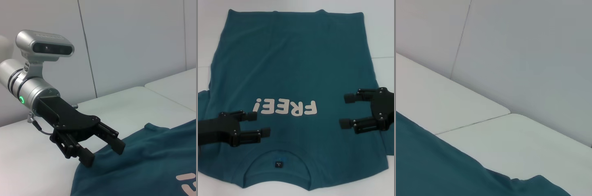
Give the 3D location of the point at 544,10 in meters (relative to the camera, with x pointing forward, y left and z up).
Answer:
(0.849, -0.107, 0.183)

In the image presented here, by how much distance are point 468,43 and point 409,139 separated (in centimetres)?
41.0

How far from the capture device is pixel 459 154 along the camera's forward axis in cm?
58.2

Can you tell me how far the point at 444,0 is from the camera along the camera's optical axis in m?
0.957

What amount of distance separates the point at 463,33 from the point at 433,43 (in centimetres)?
8.8

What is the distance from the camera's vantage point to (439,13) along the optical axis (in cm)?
96.8

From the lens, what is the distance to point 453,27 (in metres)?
0.955

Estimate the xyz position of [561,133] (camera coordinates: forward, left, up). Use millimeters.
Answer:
(857, -145, -76)

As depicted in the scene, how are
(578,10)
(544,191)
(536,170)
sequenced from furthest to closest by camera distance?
(578,10), (536,170), (544,191)

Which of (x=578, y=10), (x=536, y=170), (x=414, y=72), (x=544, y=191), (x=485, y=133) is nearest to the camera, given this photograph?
(x=544, y=191)

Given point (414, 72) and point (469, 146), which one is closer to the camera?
point (469, 146)

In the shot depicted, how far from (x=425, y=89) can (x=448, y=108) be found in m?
0.091

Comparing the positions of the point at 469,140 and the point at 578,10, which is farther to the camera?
the point at 578,10

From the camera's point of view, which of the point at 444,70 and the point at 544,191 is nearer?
the point at 544,191

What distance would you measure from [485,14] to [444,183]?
0.515m

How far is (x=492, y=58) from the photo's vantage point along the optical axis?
91.7 cm

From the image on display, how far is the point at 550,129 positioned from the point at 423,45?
382mm

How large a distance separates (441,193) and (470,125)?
0.834 ft

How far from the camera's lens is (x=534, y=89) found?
878 millimetres

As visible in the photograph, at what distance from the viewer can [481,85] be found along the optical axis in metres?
0.938

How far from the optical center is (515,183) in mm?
548

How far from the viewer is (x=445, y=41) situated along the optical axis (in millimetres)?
970

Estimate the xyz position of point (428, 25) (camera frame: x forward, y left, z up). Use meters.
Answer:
(0.985, 0.157, 0.172)
